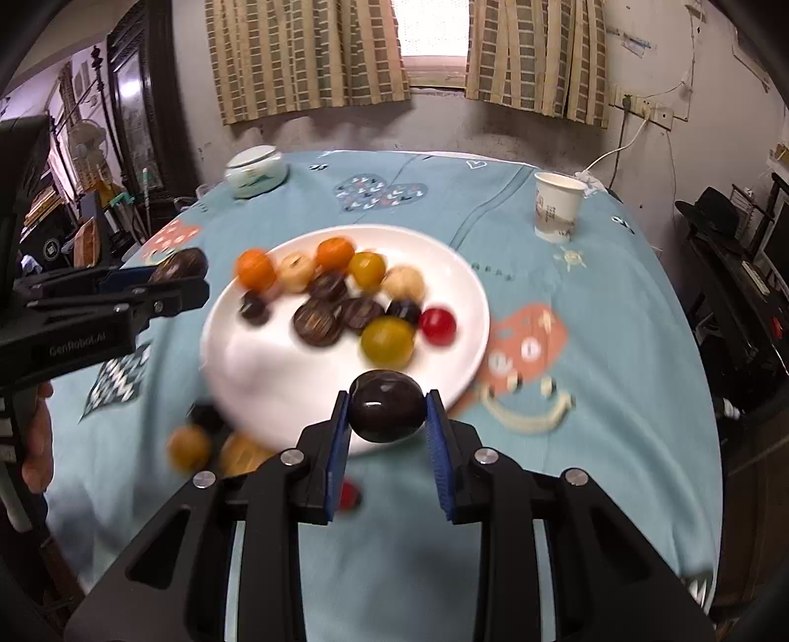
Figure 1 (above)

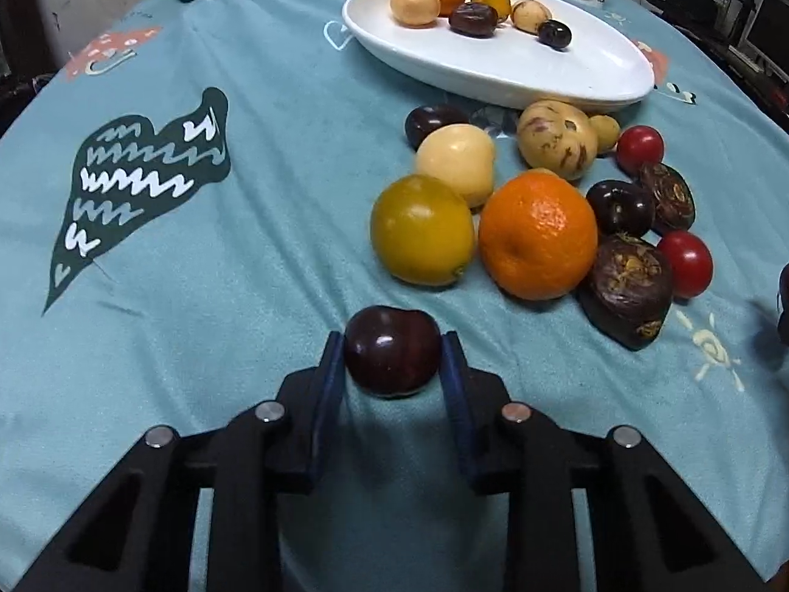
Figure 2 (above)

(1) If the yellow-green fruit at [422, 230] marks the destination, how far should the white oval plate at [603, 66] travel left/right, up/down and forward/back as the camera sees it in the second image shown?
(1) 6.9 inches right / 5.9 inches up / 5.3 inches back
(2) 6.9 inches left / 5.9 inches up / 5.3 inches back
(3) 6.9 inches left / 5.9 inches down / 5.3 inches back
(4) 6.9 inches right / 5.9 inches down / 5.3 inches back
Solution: (3)
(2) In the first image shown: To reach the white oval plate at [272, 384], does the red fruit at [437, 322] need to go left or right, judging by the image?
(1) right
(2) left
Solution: (2)
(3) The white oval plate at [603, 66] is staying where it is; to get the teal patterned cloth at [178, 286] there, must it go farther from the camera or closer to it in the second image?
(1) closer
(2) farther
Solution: (2)
